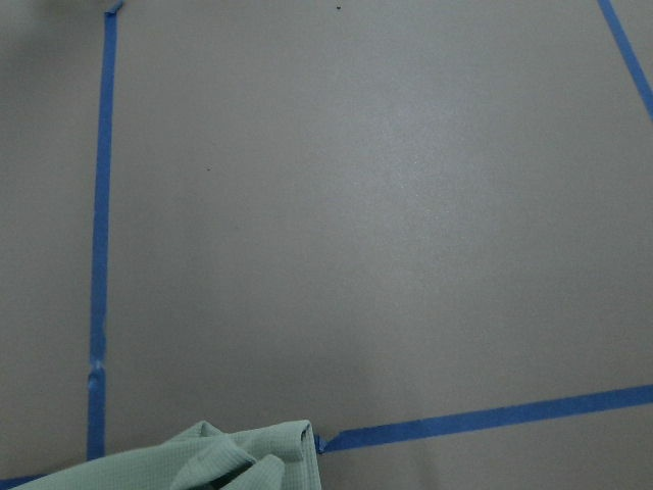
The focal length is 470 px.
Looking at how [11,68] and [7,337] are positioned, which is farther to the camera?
[11,68]

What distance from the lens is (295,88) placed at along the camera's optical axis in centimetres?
35.7

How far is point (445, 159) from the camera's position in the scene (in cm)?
33.1

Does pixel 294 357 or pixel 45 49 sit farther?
pixel 45 49

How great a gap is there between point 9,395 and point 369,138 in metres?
0.28

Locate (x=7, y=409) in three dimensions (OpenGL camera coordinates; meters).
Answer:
(-0.187, -0.097, -0.274)

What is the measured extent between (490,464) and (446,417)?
0.109 ft

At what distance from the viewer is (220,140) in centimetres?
34.1

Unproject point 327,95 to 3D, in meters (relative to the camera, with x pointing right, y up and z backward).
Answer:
(-0.001, 0.111, -0.354)

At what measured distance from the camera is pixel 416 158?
13.08 inches

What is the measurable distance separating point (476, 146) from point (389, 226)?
0.09 m

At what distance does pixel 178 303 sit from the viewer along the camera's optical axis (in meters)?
0.30

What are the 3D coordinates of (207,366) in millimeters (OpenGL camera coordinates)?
(-72, -74, -282)

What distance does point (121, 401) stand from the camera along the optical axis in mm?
275

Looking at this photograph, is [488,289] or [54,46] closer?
[488,289]

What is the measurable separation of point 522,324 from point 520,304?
0.01 m

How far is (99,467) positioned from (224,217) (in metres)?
0.16

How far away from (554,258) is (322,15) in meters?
0.26

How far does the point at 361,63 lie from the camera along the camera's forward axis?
0.36 meters

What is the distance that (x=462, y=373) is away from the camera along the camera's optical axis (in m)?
0.28

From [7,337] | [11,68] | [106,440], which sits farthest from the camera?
[11,68]

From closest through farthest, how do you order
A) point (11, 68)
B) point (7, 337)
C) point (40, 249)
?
point (7, 337)
point (40, 249)
point (11, 68)

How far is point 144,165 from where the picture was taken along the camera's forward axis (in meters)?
0.33
